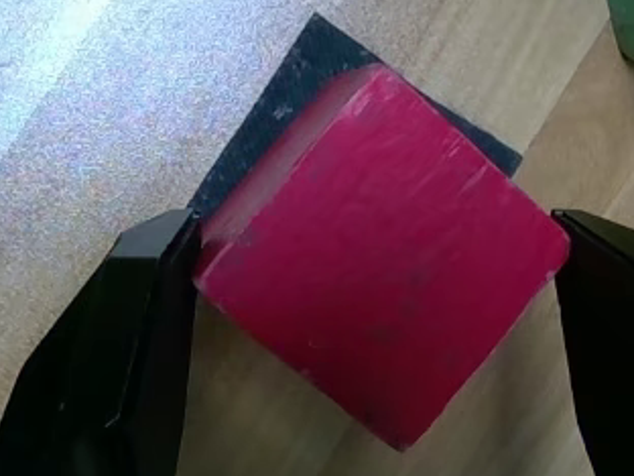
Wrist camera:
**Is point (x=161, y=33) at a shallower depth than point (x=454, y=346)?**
No

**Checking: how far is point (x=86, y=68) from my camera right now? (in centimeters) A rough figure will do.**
14 centimeters

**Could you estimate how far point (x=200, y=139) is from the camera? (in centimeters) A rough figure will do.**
14 centimeters

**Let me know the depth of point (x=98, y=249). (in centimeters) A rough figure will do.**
14 centimeters

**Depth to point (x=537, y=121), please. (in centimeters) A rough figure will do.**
15 centimeters

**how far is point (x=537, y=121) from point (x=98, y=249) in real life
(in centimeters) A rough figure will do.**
8 centimeters

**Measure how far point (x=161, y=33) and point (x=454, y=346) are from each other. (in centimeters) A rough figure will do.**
7 centimeters

